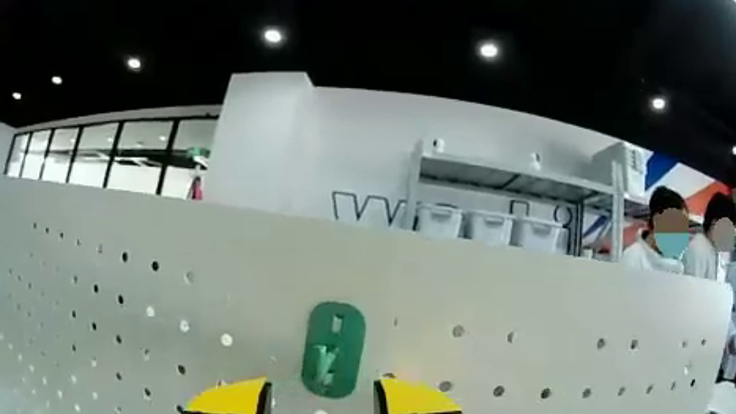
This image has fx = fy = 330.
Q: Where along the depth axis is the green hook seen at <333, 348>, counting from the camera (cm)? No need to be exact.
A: 14 centimetres
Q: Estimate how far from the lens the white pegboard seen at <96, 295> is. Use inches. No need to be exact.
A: 7 inches
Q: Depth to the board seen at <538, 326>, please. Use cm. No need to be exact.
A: 12 centimetres
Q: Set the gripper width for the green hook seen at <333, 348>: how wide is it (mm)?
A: 26 millimetres
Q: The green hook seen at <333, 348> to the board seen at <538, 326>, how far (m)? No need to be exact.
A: 0.09 metres
